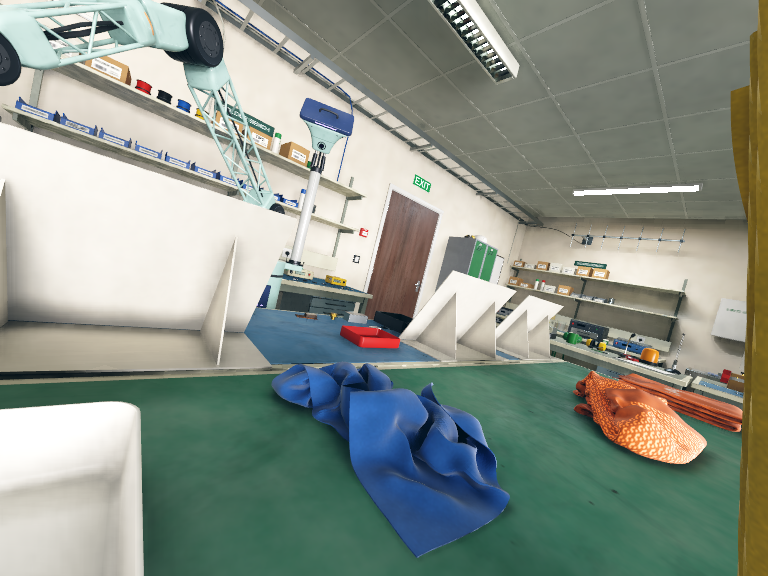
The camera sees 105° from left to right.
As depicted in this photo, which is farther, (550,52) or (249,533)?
(550,52)

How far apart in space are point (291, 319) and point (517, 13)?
221.9 cm

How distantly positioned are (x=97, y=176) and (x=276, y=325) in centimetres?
49.5

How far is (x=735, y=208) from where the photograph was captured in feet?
11.148

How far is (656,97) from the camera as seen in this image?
2.125m

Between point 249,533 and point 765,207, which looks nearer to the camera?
point 765,207

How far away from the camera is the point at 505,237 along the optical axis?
17.025ft

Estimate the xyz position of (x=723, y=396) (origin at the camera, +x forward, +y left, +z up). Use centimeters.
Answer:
(186.2, -213.8, -68.3)

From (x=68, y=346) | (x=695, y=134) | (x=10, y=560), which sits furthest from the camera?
(x=695, y=134)

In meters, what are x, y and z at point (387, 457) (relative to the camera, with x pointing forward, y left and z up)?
(0.333, -0.004, -0.191)

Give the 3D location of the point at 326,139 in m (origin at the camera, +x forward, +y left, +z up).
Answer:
(1.391, 0.270, 0.699)

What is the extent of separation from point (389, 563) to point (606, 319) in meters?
5.416

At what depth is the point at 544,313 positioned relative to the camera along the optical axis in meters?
1.447

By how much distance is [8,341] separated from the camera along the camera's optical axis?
0.386 m

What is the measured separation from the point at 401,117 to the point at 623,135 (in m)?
2.001

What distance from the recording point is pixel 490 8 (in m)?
1.778

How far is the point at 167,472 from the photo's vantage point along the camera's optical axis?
0.251 m

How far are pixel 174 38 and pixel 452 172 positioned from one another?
3668mm

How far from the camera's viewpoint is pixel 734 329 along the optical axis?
343.5 cm

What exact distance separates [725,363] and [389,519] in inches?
208.28

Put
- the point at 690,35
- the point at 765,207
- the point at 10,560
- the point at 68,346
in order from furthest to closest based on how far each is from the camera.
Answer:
the point at 690,35, the point at 68,346, the point at 10,560, the point at 765,207

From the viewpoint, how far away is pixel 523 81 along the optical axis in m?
2.286

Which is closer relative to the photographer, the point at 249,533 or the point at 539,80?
the point at 249,533
